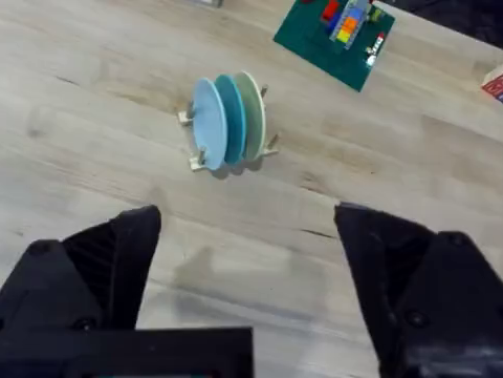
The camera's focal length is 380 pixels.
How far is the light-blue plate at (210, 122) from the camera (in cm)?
47.0
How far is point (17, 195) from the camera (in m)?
0.481
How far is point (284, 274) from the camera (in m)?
0.524
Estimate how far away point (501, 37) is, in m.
1.879
